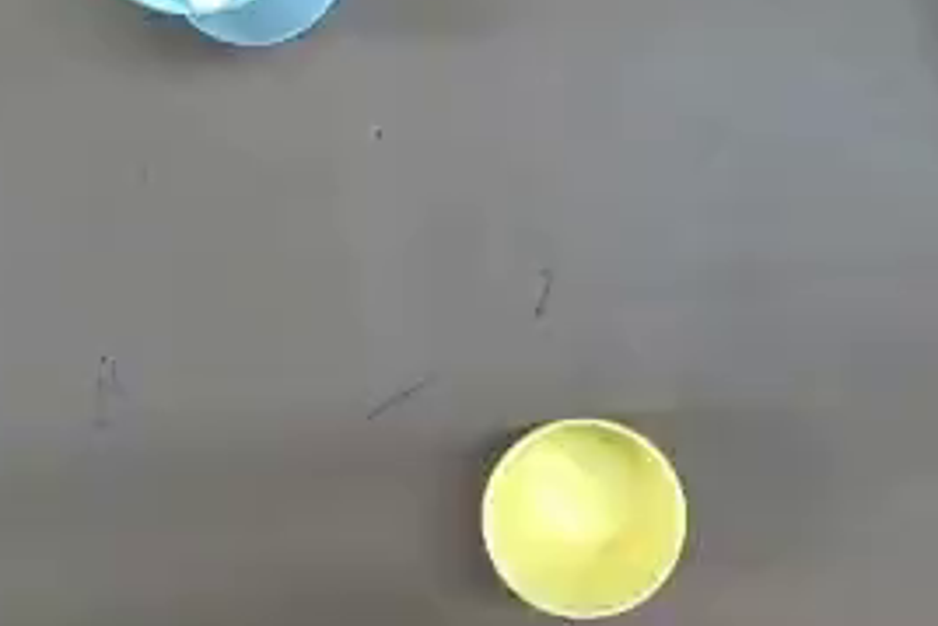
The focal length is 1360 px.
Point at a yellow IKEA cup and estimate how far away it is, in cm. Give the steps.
Pixel: (582, 522)
Opposite edges: (481, 521), (687, 521)
Size in the image = 687 - 481 = 206 px
Actual size: about 8.0 cm
Distance from the camera = focal length * actual size / size in the image = 1360 * 8.0 / 206 = 52.8 cm
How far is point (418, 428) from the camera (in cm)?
58.9
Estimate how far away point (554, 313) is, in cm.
58.3
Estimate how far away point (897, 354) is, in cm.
58.1
